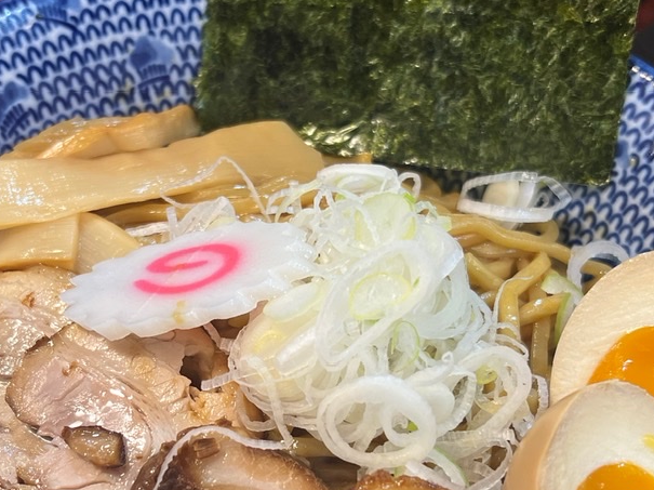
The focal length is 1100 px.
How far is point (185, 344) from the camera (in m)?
0.214
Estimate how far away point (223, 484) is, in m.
0.189
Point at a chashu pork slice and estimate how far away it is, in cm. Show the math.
Location: (112, 387)
Edge pixels: (13, 382), (226, 396)
Size in the image = √((226 − 13)² + (396 − 382)²) = 213 px
Actual size ≈ 4.0 cm
Depth = focal length × actual size ÷ size in the image = 1100 × 4.0 ÷ 213 = 20.7 cm
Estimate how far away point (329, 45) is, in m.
0.254
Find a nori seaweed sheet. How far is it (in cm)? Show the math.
Location: (424, 45)
Edge pixels: (203, 24), (627, 62)
Size in the image = √((627 − 203)² + (62 − 24)²) = 426 px
Actual size ≈ 9.6 cm
Depth = focal length × actual size ÷ size in the image = 1100 × 9.6 ÷ 426 = 24.8 cm
